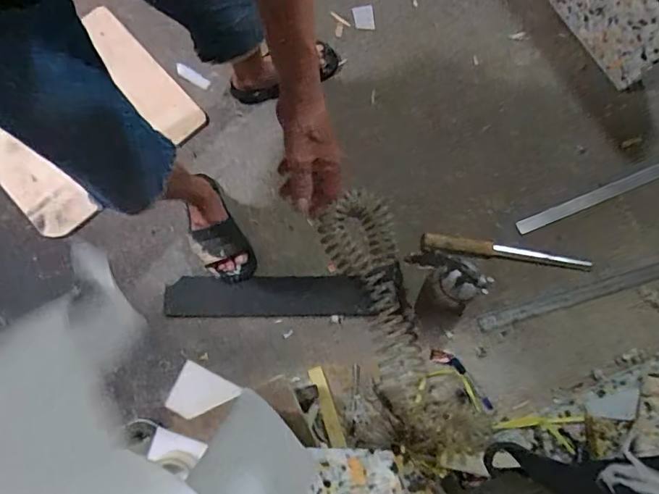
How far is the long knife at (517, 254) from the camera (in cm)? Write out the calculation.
Edge pixels: (420, 240), (592, 262)
Real span across the line of sight ≈ 40.2 cm
Span in pixels = √((592 − 420)² + (262 − 240)²) = 173 px
Focal length ≈ 510 px
Depth = focal length × real span / span in pixels = 510 × 40.2 / 173 = 118.5 cm
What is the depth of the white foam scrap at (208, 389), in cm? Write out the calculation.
Edge pixels: (183, 366), (239, 395)
Real span across the line of sight ≈ 13.9 cm
Span in pixels = √((239 − 183)² + (395 − 366)²) = 63 px
Depth = focal length × real span / span in pixels = 510 × 13.9 / 63 = 112.5 cm
